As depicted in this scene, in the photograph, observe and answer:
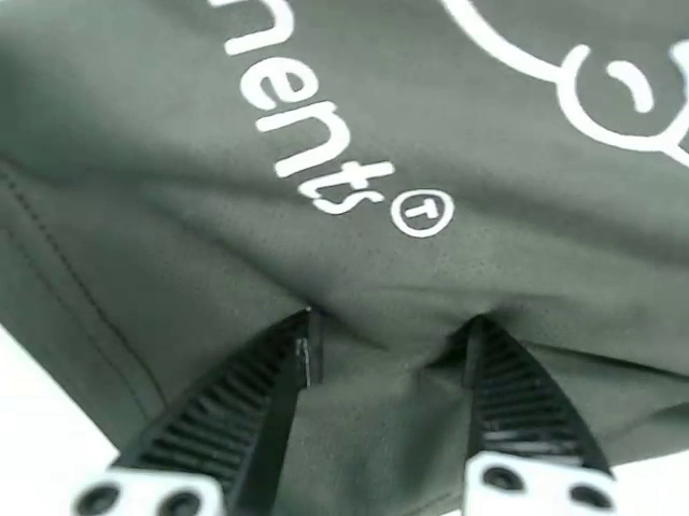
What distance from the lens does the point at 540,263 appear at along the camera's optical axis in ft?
0.37

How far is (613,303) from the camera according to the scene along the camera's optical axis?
0.388ft

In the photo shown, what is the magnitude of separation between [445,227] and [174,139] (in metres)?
0.06

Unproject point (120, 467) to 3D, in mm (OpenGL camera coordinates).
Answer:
(-36, -33, -78)

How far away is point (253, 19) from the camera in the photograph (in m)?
0.09

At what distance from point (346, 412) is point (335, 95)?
0.280 ft

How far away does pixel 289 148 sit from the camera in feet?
0.32

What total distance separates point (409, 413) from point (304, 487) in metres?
0.04

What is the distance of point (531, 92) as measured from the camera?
0.313 feet

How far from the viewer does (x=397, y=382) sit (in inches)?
5.28

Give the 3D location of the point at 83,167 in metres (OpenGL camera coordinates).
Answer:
(-0.056, 0.020, -0.106)

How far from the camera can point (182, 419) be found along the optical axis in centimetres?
8.9

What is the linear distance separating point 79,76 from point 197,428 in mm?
70

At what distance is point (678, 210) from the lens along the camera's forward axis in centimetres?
10.3

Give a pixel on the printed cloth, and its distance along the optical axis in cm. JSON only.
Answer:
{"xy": [355, 129], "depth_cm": 9.7}

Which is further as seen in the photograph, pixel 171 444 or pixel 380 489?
pixel 380 489

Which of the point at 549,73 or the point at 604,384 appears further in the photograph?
the point at 604,384
